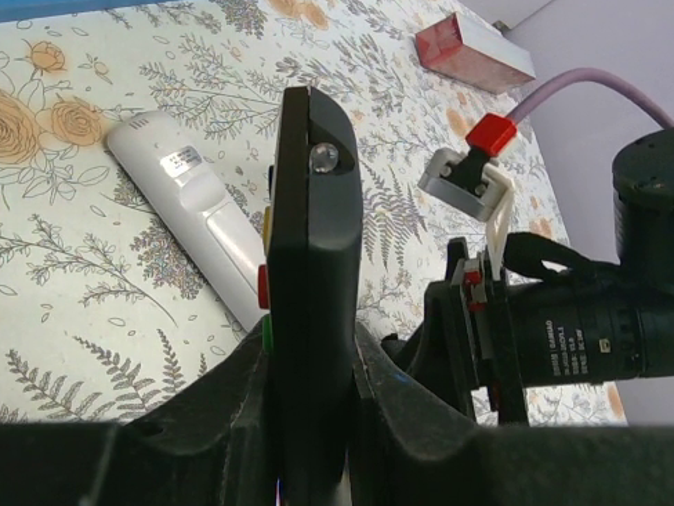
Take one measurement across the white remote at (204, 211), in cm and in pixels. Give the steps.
Real size ~ 3.9 cm
Opposite edges: (174, 234), (228, 194)
Size in the image = sqrt((228 - 174)**2 + (234 - 194)**2) = 67 px
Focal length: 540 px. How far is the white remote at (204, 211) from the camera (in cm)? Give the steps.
Depth = focal length * real size / size in the image = 540 * 3.9 / 67 = 31.4 cm
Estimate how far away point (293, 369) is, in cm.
8.4
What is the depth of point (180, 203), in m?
0.30
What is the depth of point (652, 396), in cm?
72.6
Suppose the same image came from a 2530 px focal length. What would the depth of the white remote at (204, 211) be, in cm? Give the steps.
Depth = focal length * real size / size in the image = 2530 * 3.9 / 67 = 147.3 cm
